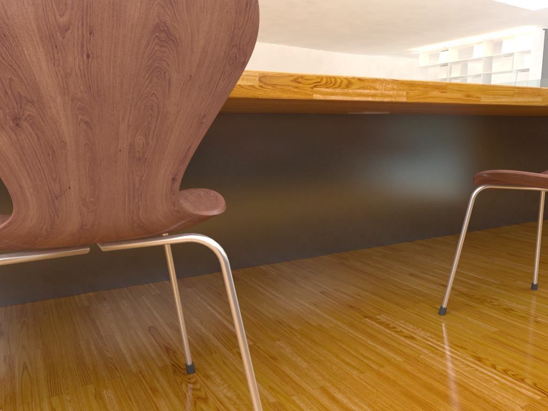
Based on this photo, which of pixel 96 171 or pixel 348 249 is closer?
pixel 96 171

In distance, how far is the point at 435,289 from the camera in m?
1.49

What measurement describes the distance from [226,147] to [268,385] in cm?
90

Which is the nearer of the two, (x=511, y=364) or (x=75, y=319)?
(x=511, y=364)

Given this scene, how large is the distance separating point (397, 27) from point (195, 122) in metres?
9.42

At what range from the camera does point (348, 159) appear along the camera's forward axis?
189 cm

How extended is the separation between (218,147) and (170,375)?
0.84m

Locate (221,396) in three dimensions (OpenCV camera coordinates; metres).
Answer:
(-0.10, 0.36, 0.90)

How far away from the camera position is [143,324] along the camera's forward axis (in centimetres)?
124

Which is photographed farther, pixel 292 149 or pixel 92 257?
pixel 292 149

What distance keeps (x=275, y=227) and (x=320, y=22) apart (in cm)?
819

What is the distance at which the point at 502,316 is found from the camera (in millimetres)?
1278

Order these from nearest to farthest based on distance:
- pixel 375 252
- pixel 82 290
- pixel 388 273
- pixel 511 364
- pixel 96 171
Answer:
pixel 96 171 < pixel 511 364 < pixel 82 290 < pixel 388 273 < pixel 375 252

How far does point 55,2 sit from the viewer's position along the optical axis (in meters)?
0.46

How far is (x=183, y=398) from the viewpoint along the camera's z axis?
0.89 meters

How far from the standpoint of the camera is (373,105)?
45.6 inches

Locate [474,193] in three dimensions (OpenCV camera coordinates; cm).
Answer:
(52, -3, 123)

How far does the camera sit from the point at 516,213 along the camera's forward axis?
2.46 m

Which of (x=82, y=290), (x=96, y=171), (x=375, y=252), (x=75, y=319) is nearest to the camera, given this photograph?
(x=96, y=171)

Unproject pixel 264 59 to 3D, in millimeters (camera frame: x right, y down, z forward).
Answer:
(-225, -3320, 10804)

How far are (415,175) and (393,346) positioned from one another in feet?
3.72

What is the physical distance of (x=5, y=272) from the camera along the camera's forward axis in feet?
4.46

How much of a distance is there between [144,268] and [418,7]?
7.66 m
